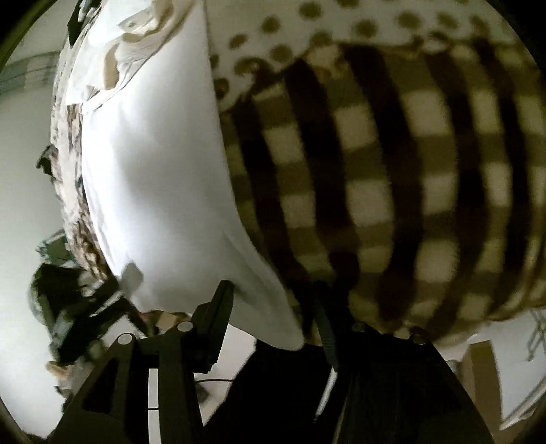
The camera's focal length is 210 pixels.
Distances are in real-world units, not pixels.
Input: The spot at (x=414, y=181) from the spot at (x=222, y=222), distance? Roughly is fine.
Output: ~94 mm
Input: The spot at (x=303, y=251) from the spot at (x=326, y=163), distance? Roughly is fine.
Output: ~43 mm
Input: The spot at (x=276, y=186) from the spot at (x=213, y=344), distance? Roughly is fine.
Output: ~72 mm
